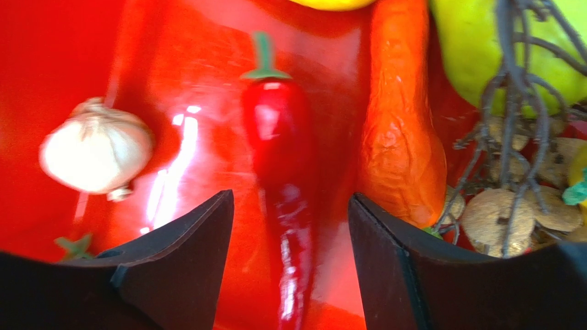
[INFO] sensor-to-glossy red toy chili pepper near (279, 138) distance: 14 cm
[INFO] closer: point (415, 244) or the white toy garlic bulb near (96, 152): point (415, 244)
[INFO] distance the glossy red toy chili pepper near (279, 138) to the orange toy carrot near (399, 138): 5 cm
[INFO] range to the orange toy carrot near (399, 138): 13 cm
[INFO] point (542, 198) camera depth: 11 cm
[INFO] how much farther point (87, 73) is than point (413, 312): 8 cm
